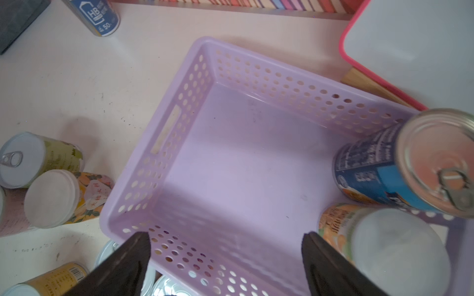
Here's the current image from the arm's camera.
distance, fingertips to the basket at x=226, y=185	17 centimetres.
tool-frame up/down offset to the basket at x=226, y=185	Down: 8 centimetres.
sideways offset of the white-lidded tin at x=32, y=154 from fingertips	Left: 28 centimetres.
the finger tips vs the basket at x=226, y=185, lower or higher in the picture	Lower.
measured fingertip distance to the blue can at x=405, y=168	16 centimetres.
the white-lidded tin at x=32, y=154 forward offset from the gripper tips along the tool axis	14 centimetres.
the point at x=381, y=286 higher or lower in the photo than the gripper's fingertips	Lower.
